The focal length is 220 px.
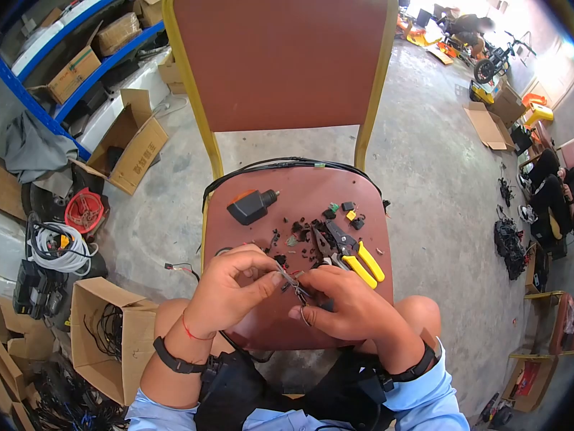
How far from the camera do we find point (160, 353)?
0.734 ft

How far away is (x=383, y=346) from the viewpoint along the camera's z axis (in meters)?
0.229

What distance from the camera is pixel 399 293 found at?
80.6 cm

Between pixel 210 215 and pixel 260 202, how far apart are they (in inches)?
4.78

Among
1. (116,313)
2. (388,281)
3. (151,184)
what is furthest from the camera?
(151,184)

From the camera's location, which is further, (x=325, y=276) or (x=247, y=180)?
(x=247, y=180)

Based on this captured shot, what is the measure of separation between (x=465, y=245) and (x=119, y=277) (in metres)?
1.751

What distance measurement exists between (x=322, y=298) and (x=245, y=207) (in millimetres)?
205

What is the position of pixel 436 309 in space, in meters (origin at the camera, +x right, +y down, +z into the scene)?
(0.288, 0.176, 0.321)

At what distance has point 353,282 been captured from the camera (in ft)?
0.813

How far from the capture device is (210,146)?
0.466 m

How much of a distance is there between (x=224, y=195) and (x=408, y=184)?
35.69 inches

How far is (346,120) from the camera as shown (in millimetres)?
484

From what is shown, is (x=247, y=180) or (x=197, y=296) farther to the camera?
(x=247, y=180)

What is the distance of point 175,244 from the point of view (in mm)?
869

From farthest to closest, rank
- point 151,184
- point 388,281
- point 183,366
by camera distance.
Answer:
point 151,184 → point 388,281 → point 183,366

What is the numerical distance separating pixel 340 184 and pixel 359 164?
11.3 centimetres

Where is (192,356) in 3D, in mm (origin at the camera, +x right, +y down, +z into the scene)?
(-122, 187, 228)

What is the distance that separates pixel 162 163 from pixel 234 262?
1011 mm

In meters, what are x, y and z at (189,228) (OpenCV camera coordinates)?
(-0.425, 0.056, 0.898)

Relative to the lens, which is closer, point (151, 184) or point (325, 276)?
point (325, 276)

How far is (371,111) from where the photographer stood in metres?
0.416

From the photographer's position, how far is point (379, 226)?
43.8 cm
